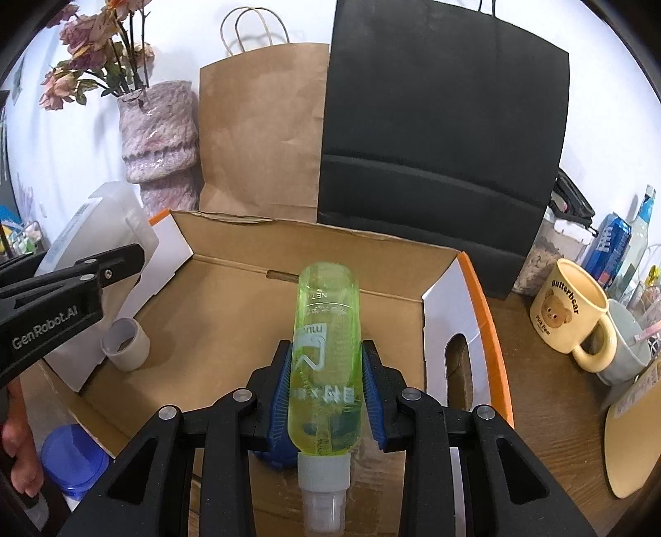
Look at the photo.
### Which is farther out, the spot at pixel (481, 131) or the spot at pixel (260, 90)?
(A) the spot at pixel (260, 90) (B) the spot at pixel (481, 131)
A

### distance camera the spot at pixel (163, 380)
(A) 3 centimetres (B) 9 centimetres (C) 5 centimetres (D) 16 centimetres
D

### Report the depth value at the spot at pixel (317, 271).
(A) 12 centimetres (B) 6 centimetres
A

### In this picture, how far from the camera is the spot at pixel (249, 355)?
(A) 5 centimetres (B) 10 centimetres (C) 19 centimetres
C

